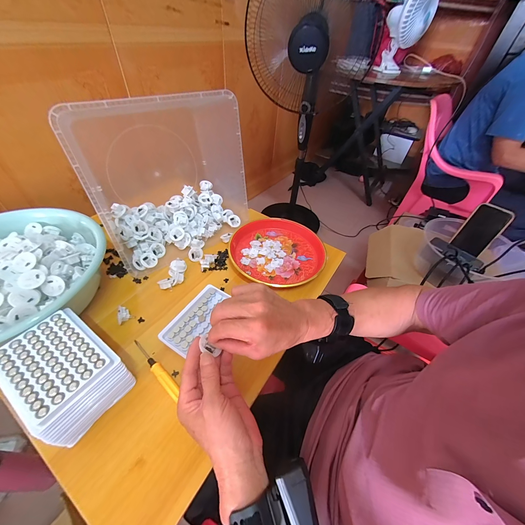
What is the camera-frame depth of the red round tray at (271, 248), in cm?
55.6
